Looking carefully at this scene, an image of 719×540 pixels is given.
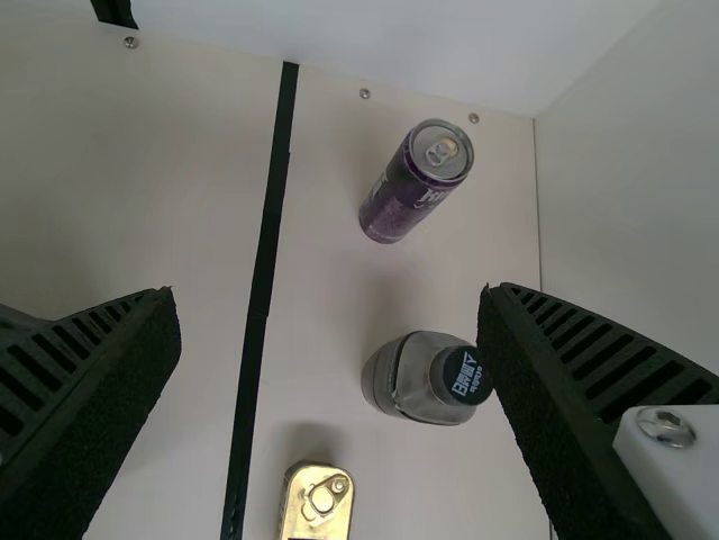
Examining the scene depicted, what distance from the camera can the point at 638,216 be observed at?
0.393 meters

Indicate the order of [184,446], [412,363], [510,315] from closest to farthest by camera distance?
[510,315] → [412,363] → [184,446]

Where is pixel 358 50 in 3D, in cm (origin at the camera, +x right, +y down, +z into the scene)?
(-0.1, -23.9, 47.9)

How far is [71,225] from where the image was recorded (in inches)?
15.82

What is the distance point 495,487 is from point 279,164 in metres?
0.397

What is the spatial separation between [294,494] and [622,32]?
522 mm

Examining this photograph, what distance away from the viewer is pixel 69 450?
0.220 ft

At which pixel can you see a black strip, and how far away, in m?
(264, 249), 0.440 m

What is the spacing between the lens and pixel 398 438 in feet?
1.399

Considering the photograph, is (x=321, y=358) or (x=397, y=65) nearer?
(x=321, y=358)

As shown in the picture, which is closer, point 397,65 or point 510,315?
point 510,315

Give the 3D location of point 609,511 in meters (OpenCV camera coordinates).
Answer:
(0.031, 0.030, 0.055)

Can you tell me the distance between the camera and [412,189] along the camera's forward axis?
351mm

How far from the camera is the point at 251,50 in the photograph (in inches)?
19.25

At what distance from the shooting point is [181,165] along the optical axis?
44.1 centimetres

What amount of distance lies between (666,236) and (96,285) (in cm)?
49.6

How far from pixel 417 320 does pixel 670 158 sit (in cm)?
26.7

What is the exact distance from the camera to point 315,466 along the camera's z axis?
0.359 meters
